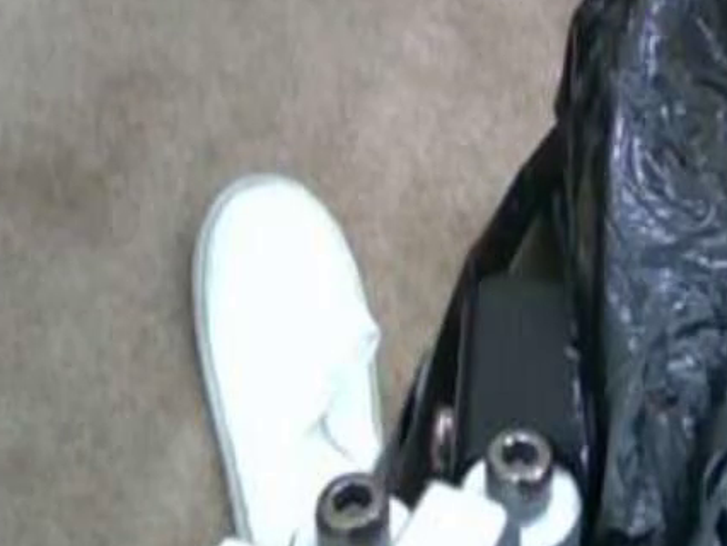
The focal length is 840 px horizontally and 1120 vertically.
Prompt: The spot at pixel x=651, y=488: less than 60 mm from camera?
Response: no

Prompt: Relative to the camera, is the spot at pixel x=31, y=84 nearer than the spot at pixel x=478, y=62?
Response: yes

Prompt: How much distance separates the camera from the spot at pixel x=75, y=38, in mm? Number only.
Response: 591

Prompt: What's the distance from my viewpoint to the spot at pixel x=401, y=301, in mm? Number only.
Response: 594

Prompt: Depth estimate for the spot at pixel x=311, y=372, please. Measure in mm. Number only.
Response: 494

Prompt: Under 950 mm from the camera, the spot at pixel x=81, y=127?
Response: yes

